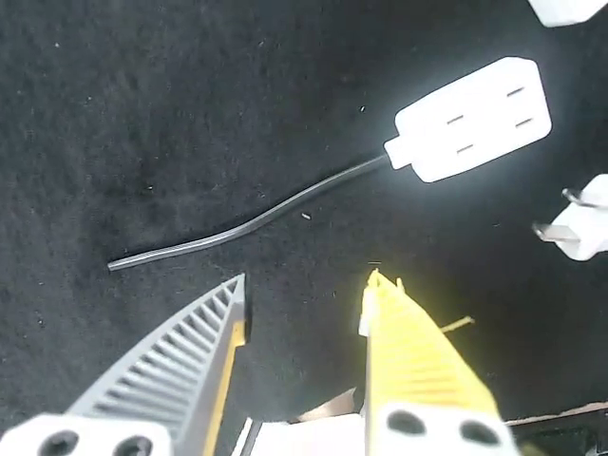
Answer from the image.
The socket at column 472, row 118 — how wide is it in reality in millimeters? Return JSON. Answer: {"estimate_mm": 32}
